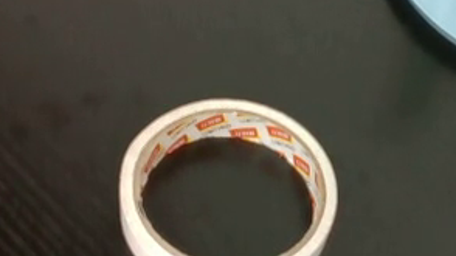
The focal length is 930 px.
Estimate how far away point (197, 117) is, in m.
0.368
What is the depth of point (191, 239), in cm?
35.9
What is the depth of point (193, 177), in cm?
37.3
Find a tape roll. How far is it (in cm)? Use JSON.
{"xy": [208, 120], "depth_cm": 37.4}
